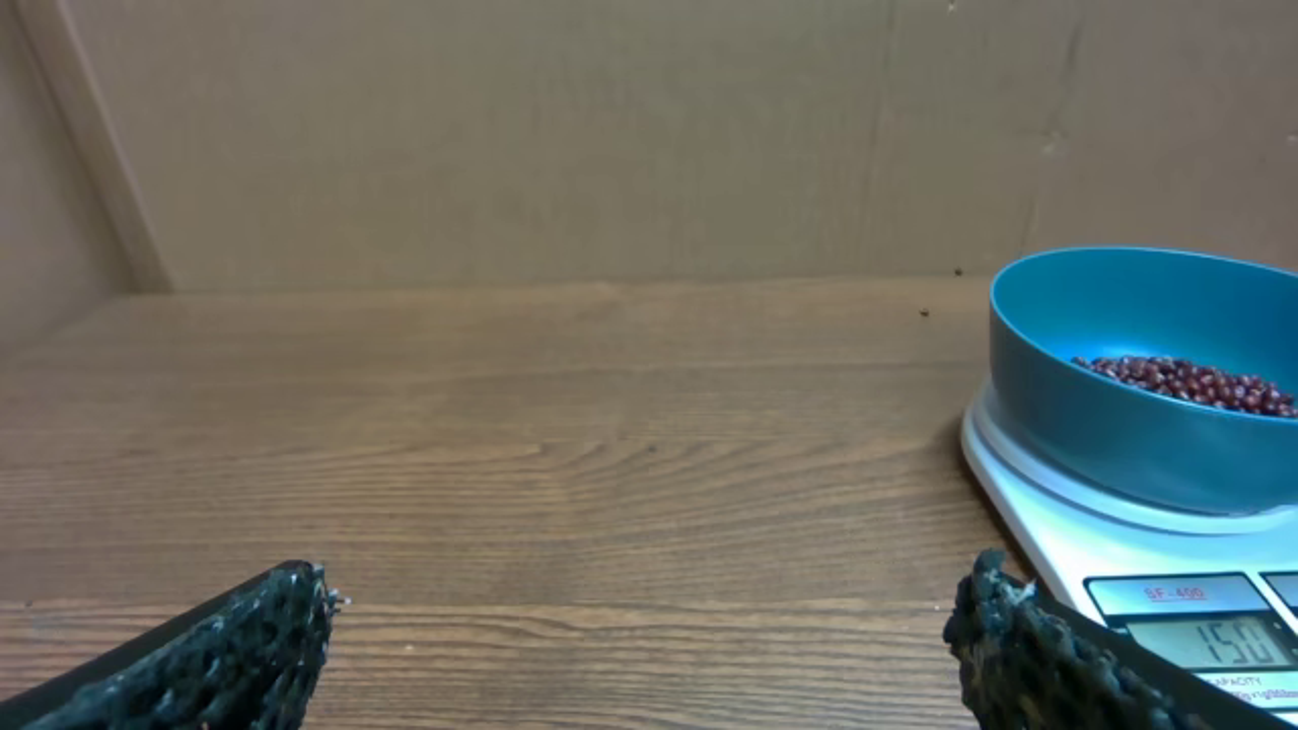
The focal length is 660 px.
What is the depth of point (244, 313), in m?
0.597
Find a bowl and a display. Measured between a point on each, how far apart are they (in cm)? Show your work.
Bowl: at (1092, 303), depth ≈ 37.2 cm
Display: at (1219, 641), depth ≈ 24.8 cm
Gap across the image ≈ 14.5 cm
Depth gap = 37.2 - 24.8 = 12.4 cm
Distance = √(gap across the image² + depth gap²) = √(14.5² + 12.4²) = 19.1 cm
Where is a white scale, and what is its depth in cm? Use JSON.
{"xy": [1179, 576], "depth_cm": 27.0}
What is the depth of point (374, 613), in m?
0.299
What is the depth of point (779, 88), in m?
0.533
